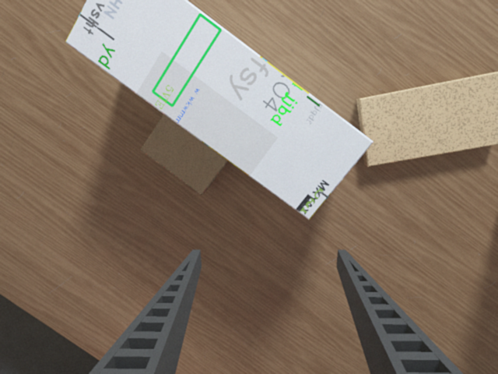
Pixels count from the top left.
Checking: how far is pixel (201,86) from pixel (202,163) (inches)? 3.0 inches
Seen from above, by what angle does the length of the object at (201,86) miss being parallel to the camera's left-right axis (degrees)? 36°
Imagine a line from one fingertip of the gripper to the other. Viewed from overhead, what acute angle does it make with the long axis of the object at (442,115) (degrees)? 10°
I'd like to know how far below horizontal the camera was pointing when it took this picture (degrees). 76°
